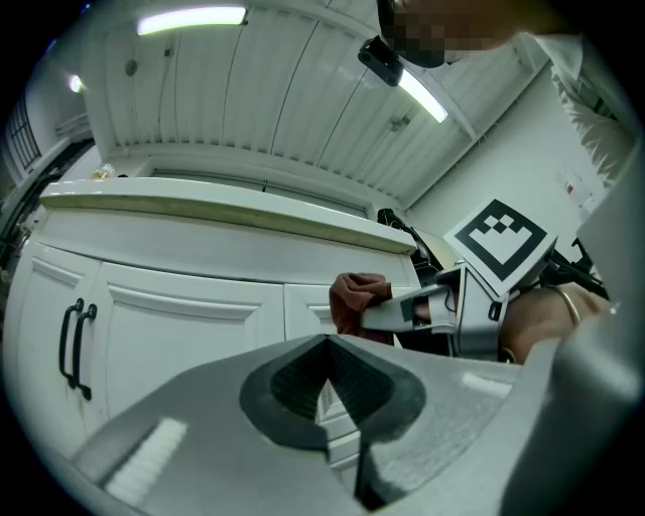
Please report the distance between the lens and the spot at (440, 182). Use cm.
216.2 cm
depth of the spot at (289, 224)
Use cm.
25.4 cm
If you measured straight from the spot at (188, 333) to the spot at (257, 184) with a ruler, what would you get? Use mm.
2331 mm
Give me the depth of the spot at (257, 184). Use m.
1.993 m
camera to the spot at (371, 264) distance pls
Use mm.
319 mm
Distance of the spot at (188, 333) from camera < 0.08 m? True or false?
false
